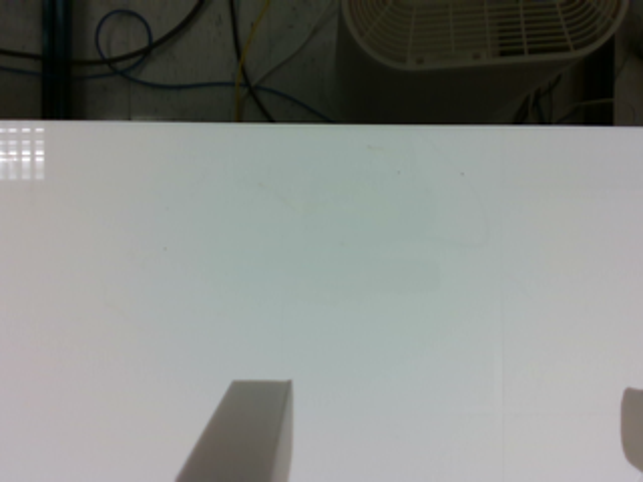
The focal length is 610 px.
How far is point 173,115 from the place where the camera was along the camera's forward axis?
131.0 cm

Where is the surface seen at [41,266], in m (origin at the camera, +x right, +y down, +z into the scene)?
(-0.164, 0.015, 0.362)

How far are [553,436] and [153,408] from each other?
0.235 m

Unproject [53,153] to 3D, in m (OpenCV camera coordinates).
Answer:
(-0.157, -0.050, 0.362)

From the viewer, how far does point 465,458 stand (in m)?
0.365

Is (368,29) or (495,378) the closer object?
(495,378)

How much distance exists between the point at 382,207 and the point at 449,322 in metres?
0.078

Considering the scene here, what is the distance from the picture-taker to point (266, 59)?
1298mm

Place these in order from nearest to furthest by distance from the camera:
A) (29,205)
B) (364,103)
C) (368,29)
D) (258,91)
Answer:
(29,205)
(368,29)
(364,103)
(258,91)

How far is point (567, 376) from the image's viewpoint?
1.195ft

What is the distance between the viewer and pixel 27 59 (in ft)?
4.184

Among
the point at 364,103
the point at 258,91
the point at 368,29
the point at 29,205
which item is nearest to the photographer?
the point at 29,205

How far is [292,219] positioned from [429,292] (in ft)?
0.299

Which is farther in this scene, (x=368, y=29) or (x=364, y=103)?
(x=364, y=103)

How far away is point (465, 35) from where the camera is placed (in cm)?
85.9

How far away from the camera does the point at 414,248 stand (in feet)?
1.191

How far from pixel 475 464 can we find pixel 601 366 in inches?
3.70

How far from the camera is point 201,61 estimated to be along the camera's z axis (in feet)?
4.275

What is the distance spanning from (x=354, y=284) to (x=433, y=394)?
8.0 cm

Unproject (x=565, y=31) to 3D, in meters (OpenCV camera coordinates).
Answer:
(0.335, -0.288, 0.858)

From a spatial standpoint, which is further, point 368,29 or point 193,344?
point 368,29

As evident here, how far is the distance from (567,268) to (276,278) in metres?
0.171

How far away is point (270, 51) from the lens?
4.256 ft
